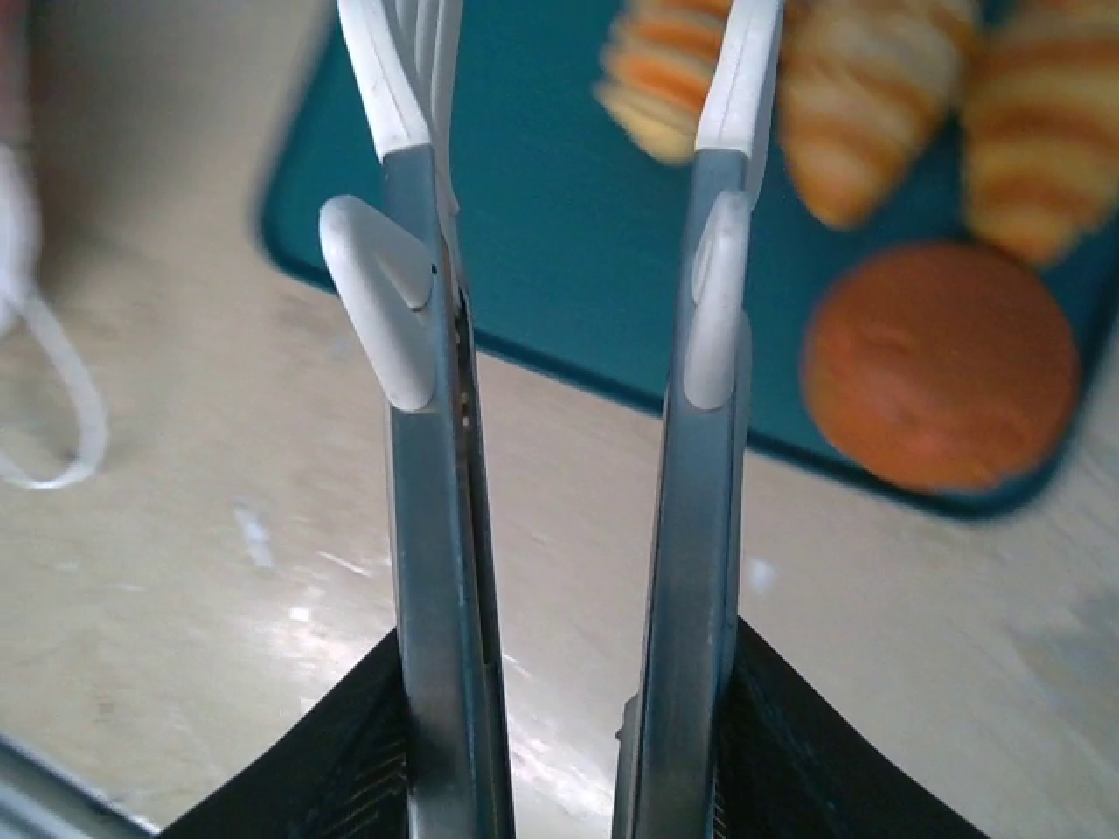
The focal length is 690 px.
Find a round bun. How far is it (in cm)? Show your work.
Pixel: (941, 367)
Edges: (940, 242), (940, 490)
Span in pixels = 490 − 242 = 248 px
Actual span ≈ 9.3 cm
Distance = focal length × actual span / span in pixels = 690 × 9.3 / 248 = 25.9 cm
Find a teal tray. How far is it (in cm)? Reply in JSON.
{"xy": [572, 219], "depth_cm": 31.5}
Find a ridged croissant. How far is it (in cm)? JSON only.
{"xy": [661, 51], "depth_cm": 27.3}
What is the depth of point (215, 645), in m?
0.336
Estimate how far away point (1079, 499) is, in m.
0.272
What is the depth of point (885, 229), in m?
0.289
